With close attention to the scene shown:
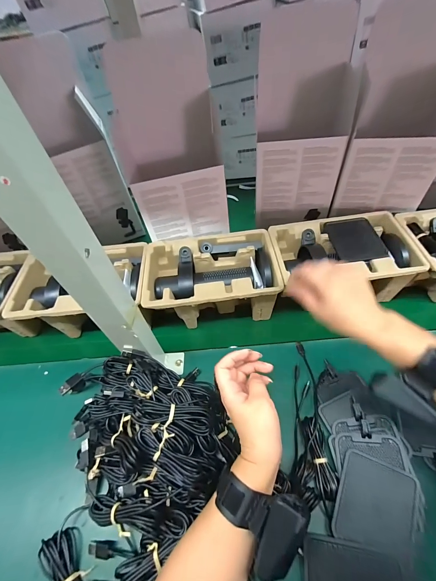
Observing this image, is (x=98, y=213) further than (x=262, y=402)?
Yes

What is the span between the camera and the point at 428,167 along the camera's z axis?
44.2cm

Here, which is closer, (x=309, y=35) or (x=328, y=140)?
(x=328, y=140)

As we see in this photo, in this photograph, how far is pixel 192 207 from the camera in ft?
1.495

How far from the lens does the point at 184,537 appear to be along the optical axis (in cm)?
27.5

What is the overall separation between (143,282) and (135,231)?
0.260 meters

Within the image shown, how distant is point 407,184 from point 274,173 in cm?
23.2

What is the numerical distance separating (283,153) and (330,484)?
49.4 centimetres

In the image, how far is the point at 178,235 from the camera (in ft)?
1.642

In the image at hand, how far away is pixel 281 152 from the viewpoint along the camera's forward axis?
1.499 ft

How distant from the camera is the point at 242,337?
21.01 inches

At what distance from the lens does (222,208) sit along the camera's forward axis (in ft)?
1.557

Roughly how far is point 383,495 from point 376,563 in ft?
0.211

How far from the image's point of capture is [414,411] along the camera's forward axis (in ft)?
0.951

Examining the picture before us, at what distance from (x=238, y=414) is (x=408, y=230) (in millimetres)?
426

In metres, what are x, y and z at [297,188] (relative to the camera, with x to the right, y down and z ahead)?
(0.151, -0.196, 0.509)

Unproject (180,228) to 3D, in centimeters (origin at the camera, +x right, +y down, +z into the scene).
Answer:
(-6.8, -11.5, 48.8)

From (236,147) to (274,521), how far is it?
2.486 feet

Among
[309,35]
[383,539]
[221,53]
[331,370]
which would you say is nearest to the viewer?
[383,539]

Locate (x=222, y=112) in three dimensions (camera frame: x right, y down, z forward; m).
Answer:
(0.010, -0.423, 0.633)

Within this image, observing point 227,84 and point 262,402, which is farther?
point 227,84

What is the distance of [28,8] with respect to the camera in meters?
0.480

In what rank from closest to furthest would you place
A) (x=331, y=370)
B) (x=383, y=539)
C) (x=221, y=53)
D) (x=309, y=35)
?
(x=383, y=539) < (x=331, y=370) < (x=309, y=35) < (x=221, y=53)
